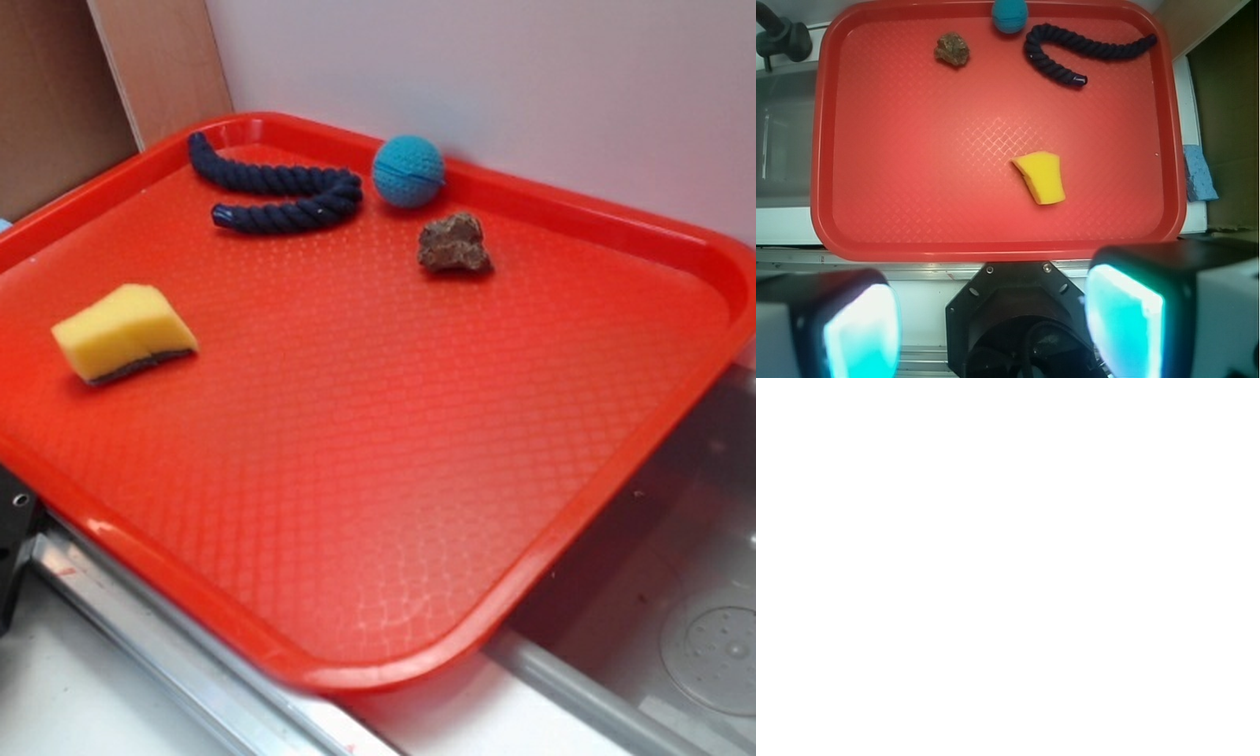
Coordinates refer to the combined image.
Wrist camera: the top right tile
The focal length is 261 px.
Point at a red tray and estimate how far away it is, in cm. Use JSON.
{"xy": [993, 248], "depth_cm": 27.5}
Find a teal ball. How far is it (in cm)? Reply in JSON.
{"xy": [1010, 14], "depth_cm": 26.7}
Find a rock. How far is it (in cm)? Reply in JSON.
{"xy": [951, 49], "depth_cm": 27.4}
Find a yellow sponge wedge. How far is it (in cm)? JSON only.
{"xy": [1041, 177], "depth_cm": 27.1}
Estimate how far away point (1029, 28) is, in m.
0.297
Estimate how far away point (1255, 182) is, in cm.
23.2
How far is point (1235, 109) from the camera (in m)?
0.250
